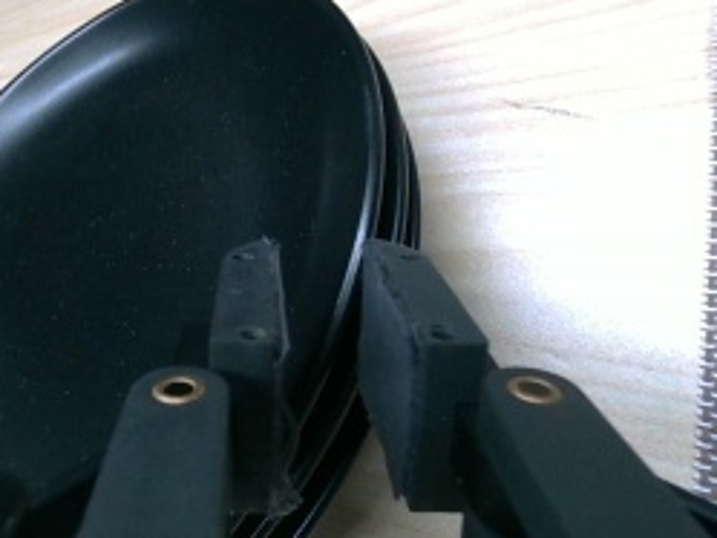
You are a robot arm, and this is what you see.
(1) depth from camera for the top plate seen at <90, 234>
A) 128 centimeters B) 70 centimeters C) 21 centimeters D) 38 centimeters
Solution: C)
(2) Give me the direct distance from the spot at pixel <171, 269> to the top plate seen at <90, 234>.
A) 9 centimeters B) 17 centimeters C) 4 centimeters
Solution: C)
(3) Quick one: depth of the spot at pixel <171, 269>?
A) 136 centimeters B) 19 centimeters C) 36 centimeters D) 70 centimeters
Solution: B)
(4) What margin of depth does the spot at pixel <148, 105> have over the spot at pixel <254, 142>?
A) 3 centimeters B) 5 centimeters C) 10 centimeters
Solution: A)
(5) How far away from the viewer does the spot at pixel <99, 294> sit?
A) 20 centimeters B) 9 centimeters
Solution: A)
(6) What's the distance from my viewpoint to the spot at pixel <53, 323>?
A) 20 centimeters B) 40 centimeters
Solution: A)
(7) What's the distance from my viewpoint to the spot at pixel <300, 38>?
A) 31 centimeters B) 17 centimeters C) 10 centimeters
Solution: B)
